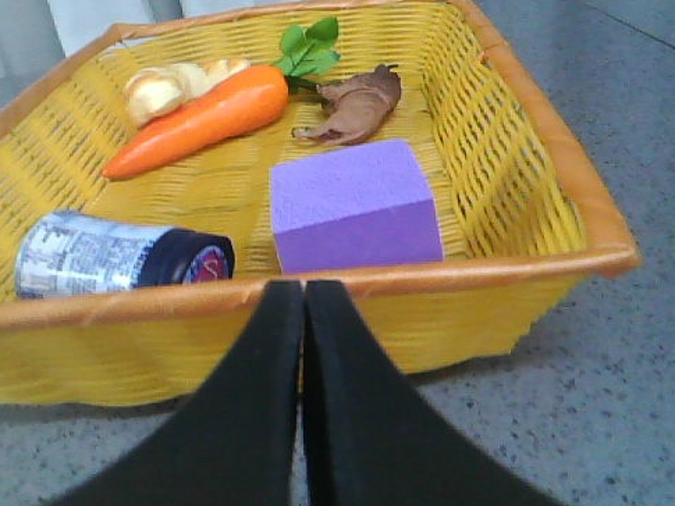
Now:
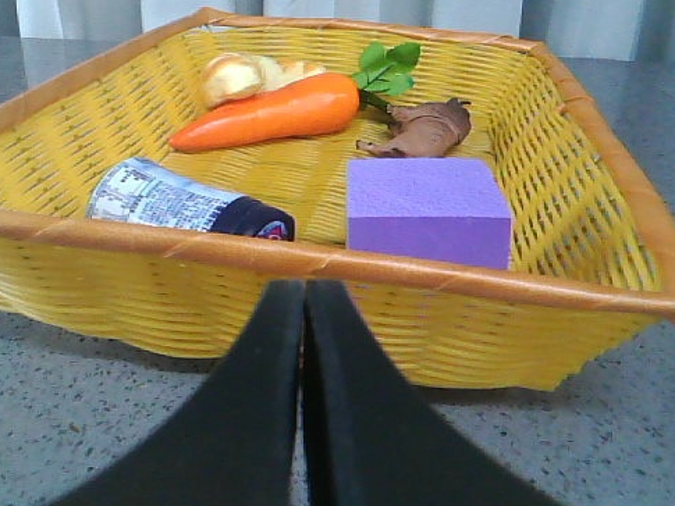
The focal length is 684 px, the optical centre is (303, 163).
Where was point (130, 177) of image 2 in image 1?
[50, 235]
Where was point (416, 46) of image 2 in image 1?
[333, 19]
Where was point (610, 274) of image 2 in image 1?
[541, 230]
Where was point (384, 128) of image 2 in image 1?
[319, 108]
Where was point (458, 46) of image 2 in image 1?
[376, 8]
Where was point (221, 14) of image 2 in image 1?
[133, 27]
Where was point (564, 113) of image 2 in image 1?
[485, 61]
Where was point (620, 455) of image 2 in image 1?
[584, 400]
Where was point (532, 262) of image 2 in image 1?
[475, 222]
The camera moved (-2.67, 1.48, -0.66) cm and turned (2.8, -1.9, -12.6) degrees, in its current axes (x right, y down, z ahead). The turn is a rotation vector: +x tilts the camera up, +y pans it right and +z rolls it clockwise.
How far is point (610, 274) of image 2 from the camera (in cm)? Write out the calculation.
Same point in image 1: (541, 230)
Lens distortion: small
Without the rotation = (541, 230) rotated by (-2.8, 1.9, 12.6) degrees = (544, 319)
Parallax in x = 544 − 610 = -66 px
Pixels from centre = 544 − 303 = 241 px
Depth = (focal length × move right − pixels from centre × move ahead) ÷ parallax = (684 × (-2.67) − 241 × (-0.66)) ÷ (-66) = (-1826.28 − (-159.06)) ÷ (-66) = -1667.22 ÷ (-66) = 25.3 cm
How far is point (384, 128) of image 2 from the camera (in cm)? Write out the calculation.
Same point in image 1: (319, 108)
Lens distortion: small
Without the rotation = (319, 108) rotated by (-2.8, 1.9, 12.6) degrees = (349, 149)
Parallax in x = 349 − 384 = -35 px
Pixels from centre = 349 − 303 = 46 px
Depth = (focal length × move right − pixels from centre × move ahead) ÷ parallax = (684 × (-2.67) − 46 × (-0.66)) ÷ (-35) = (-1826.28 − (-30.36)) ÷ (-35) = -1795.92 ÷ (-35) = 51.3 cm
